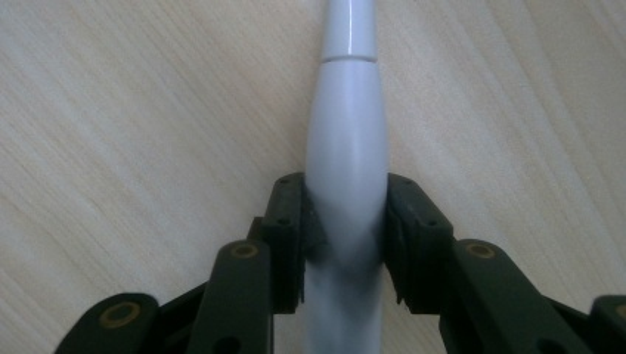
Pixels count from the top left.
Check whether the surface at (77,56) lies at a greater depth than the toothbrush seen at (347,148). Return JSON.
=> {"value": true}
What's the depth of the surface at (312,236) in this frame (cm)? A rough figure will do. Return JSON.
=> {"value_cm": 9}
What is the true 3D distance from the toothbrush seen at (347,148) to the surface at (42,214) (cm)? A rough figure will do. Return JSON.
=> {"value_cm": 11}
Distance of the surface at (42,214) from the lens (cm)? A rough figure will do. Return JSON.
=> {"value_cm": 12}
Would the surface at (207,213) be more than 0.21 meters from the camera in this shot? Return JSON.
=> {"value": false}
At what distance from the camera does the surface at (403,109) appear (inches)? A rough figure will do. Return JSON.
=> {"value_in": 4}
